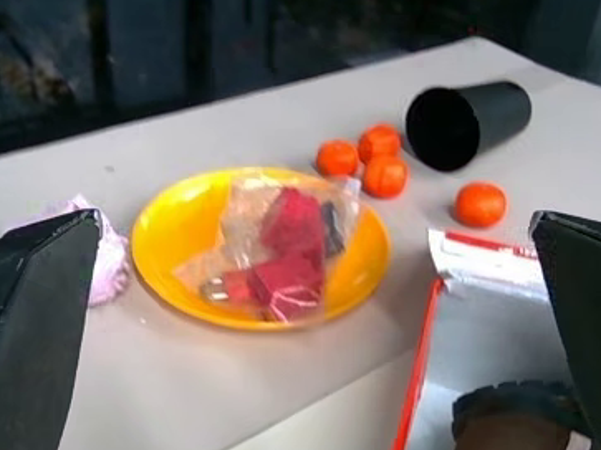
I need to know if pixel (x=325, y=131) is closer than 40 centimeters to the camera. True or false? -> false
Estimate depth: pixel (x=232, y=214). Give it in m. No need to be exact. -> 0.50 meters
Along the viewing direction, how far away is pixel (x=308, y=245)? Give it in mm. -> 458 millimeters
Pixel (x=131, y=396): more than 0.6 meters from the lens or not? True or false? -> false
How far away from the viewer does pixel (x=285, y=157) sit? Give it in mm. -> 630 millimeters
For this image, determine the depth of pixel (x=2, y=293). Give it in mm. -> 71 millimeters
